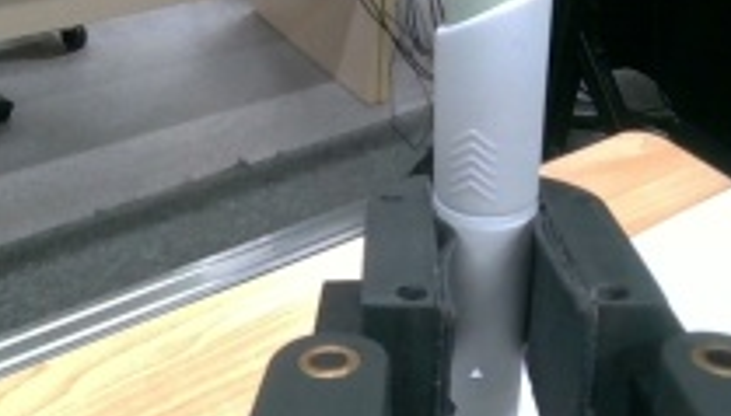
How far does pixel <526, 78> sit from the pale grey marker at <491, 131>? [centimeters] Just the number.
0.7

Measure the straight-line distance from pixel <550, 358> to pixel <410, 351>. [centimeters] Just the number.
2.0

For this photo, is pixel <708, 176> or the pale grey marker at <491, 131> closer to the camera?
pale grey marker at <491, 131>

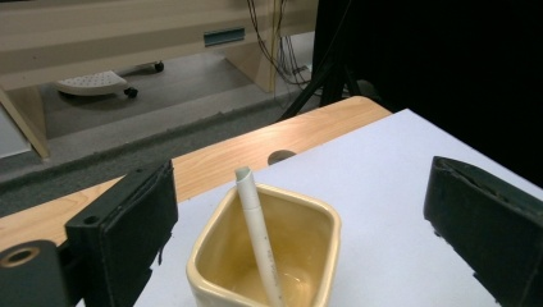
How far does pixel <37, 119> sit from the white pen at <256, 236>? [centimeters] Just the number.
158.0

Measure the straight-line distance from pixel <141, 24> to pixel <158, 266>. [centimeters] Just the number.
116.2

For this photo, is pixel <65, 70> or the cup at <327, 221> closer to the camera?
cup at <327, 221>

